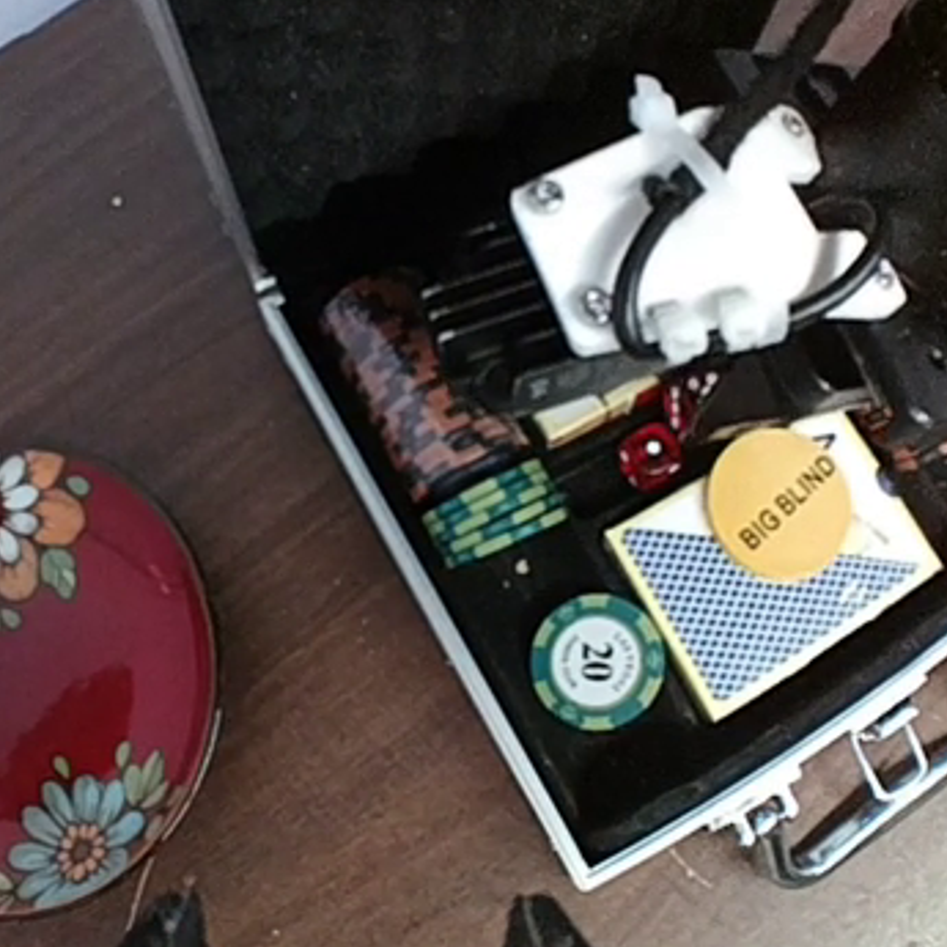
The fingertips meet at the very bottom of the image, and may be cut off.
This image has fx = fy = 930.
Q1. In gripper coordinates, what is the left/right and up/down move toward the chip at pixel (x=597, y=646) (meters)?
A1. Aligning the claw with the chip at pixel (x=597, y=646) in the gripper's frame takes 0.071 m to the right and 0.068 m down.

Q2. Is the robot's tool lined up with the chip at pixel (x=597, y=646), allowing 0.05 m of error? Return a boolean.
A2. False

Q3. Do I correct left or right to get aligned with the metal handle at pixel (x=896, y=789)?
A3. Right.

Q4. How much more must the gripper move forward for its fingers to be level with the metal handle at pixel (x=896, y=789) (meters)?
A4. About 0.112 m.

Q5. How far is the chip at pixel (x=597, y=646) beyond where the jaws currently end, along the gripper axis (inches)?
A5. Roughly 5.9 in ahead of the tips.

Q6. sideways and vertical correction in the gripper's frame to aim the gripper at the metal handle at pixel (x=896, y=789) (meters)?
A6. It's 0.166 m to the right and 0.101 m down in the gripper's frame.

